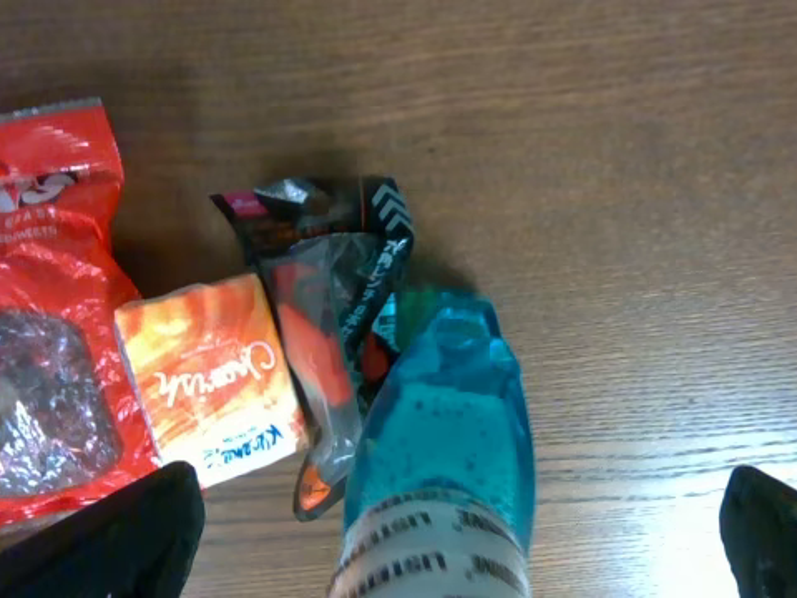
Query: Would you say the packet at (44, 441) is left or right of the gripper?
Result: left
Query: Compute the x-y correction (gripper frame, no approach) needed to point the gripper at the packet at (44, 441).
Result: 15.9 cm left, 6.3 cm down
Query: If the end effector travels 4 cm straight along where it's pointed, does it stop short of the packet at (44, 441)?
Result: yes
